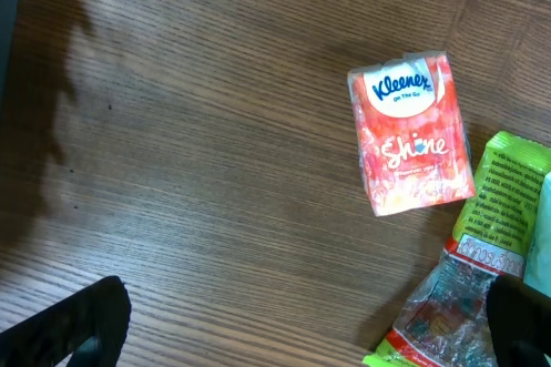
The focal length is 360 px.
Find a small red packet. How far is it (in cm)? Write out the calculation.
Location: (414, 156)
Edge pixels: (394, 60), (423, 205)
Apparent size = sqrt((423 - 394)^2 + (205 - 60)^2) = 148 px
Actual size ≈ 7.3 cm
Depth = focal length * actual size / apparent size = 360 * 7.3 / 148 = 17.8 cm
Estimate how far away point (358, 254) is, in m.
0.23
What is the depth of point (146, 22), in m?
0.19
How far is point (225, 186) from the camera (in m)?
0.21
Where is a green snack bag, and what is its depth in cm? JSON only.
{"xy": [438, 335], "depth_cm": 21.4}
